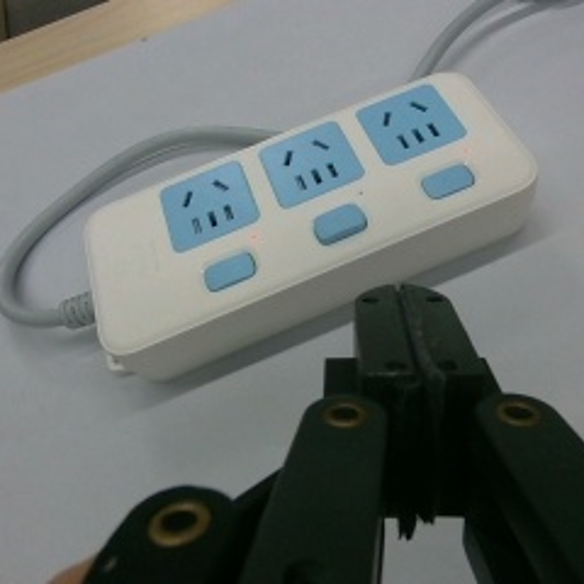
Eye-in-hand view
- The power strip is not as close as the blue button at (451,181) to which side edge of the photo, right or left?
- right
- A person stands in front of the camera, facing it. Which of their hands, left or right, is nearer to the blue button at (451,181)?
- left
